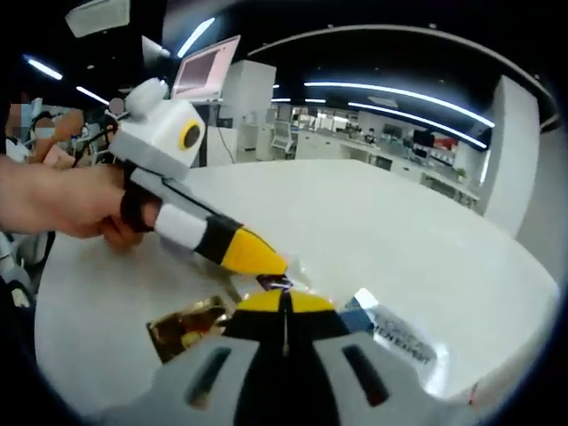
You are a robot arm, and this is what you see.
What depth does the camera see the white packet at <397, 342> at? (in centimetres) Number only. 9.5
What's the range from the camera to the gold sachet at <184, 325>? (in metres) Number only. 0.099
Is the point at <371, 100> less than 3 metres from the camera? no
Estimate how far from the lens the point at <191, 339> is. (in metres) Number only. 0.091
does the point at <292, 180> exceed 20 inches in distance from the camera no
